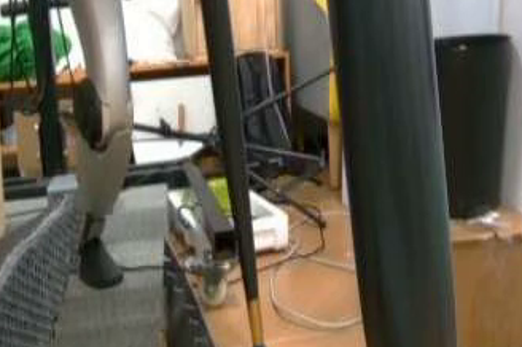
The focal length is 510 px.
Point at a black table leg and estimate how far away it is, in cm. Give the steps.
Pixel: (381, 187)
Endpoints: (349, 188), (444, 178)
Size in pixels = √((444 - 349)² + (188 - 178)²) = 96 px
Physical size ≈ 4.8 cm
Distance from the camera = focal length · physical size / size in pixels = 510 · 4.8 / 96 = 25.5 cm
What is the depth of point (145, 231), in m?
1.317
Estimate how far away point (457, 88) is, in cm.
89.6
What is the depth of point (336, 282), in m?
1.275
